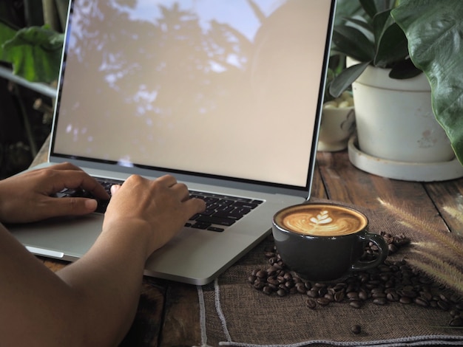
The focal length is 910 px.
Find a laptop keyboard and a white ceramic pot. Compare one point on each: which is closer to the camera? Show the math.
Laptop keyboard: at (204, 220), depth ~ 108.3 cm
White ceramic pot: at (398, 119), depth ~ 128.1 cm
Depths: 108.3 < 128.1
Closer to the camera: laptop keyboard
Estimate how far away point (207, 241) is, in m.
1.02
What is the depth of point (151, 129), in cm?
124.1
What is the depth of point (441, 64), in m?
0.93
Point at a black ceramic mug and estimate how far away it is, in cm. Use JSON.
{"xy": [324, 240], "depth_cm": 92.9}
